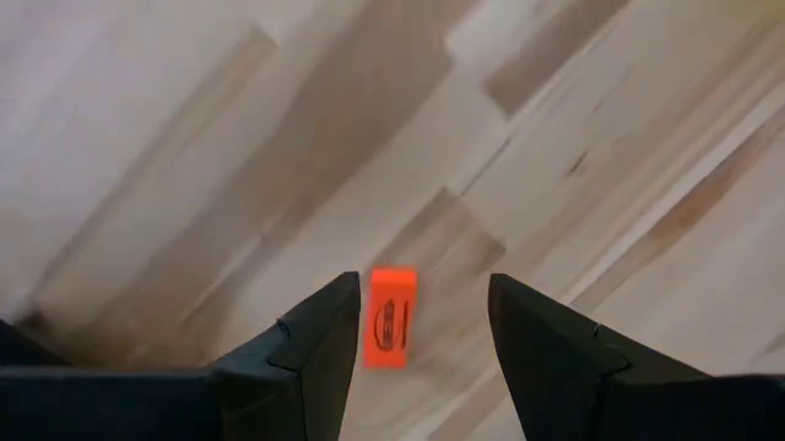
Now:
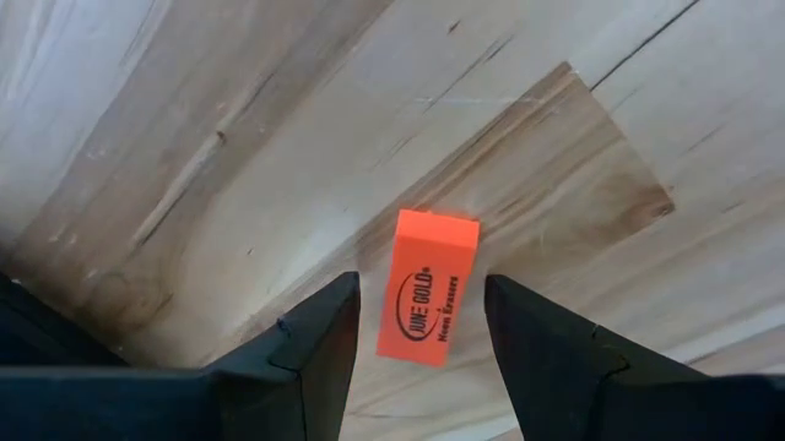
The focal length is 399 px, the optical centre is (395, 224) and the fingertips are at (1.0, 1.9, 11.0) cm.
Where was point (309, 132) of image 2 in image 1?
[319, 230]
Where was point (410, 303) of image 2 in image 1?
[382, 324]
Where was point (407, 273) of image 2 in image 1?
[379, 304]
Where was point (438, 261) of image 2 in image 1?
[397, 294]
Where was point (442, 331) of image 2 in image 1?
[404, 339]
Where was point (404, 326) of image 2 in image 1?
[379, 341]
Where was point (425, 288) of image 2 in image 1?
[390, 313]
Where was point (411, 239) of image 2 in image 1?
[380, 283]
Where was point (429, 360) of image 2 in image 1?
[395, 365]
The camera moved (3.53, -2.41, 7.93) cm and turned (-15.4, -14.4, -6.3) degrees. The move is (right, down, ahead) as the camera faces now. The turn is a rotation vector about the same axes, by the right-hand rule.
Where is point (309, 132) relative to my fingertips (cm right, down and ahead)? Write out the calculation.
In image 1: (319, 230)
Lens distortion: small
With the camera's turn undone = (319, 230) rotated by (15.4, 14.4, 6.3) degrees = (426, 118)
Shift in x = 426 - 309 = 117 px
Pixels from centre = 426 - 395 = 31 px
Depth = (focal length · move right - pixels from centre · move ahead) / shift = (399 · 3.53 - 31 · 7.93) / 117 = (1408.47 - 245.83) / 117 = 1162.64 / 117 = 9.9 cm
Right of the camera = (x - centre x) · depth / focal length = (309 - 395) · 9.9 / 399 = -2.1 cm
Down from the camera = (y - centre y) · depth / focal length = (132 - 224) · 9.9 / 399 = -2.3 cm
From the fingertips = (right, down, depth) - fingertips = (-2.1, -2.3, 9.9) - (1.0, 1.9, 11.0) = (-3.1, -4.2, -1.1) cm
Would the fingertips close on that exact spot? no
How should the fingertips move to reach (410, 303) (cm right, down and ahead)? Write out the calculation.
In image 1: (382, 324)
Lens distortion: small
With the camera's turn undone = (382, 324) rotated by (15.4, 14.4, 6.3) degrees = (478, 219)
Shift in y = 219 - 303 = -84 px
Pixels from centre = 219 - 224 = -5 px
Depth = (focal length · move down - pixels from centre · move ahead) / shift = (399 · (-2.41) - (-5) · 7.93) / (-84) = (-961.59 - (-39.65)) / (-84) = -921.94 / (-84) = 11.0 cm
Right of the camera = (x - centre x) · depth / focal length = (410 - 395) · 11.0 / 399 = 0.4 cm
Down from the camera = (y - centre y) · depth / focal length = (303 - 224) · 11.0 / 399 = 2.2 cm
From the fingertips = (right, down, depth) - fingertips = (0.4, 2.2, 11.0) - (1.0, 1.9, 11.0) = (-0.6, 0.3, 0.0) cm
Would the fingertips close on that exact spot? yes
